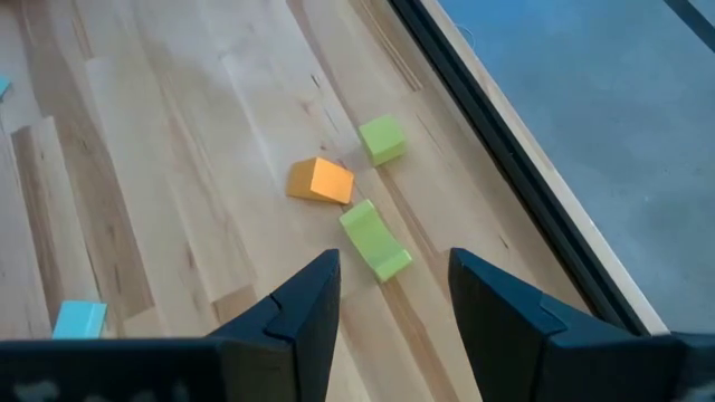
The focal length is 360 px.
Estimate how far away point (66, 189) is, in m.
0.342
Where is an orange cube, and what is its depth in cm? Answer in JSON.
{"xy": [321, 180], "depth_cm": 30.3}
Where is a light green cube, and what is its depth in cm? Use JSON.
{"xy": [382, 139], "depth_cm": 30.5}
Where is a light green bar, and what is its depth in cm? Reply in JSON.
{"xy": [377, 239], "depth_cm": 30.3}
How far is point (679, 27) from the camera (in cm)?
135.9
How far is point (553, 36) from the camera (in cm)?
136.9
